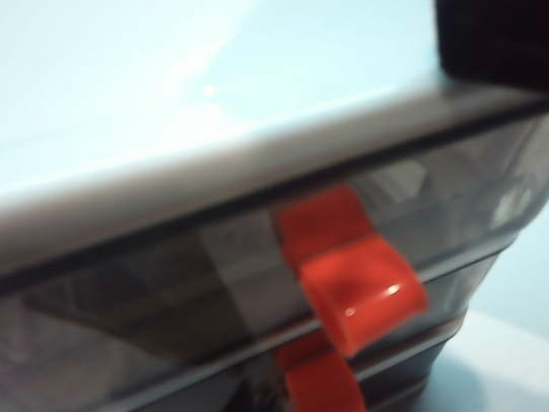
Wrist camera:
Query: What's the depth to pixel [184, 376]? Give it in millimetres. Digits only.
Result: 87
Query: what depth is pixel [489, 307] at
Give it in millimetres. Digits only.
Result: 212
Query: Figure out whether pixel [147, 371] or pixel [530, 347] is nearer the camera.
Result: pixel [147, 371]
